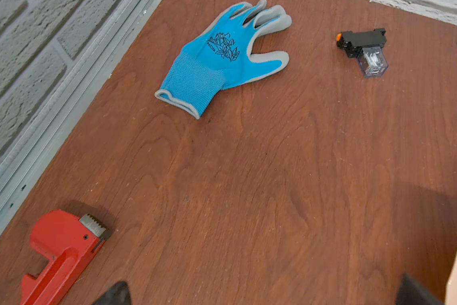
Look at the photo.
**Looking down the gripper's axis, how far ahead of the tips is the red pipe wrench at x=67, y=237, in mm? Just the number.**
118

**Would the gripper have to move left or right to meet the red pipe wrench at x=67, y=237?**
left

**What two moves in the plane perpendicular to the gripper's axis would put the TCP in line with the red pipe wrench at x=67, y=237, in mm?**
left 182 and down 103

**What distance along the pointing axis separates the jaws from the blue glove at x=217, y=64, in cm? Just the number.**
30.2

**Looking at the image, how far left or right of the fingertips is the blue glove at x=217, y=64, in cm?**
left 6.6

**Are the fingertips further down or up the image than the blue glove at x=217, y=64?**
down

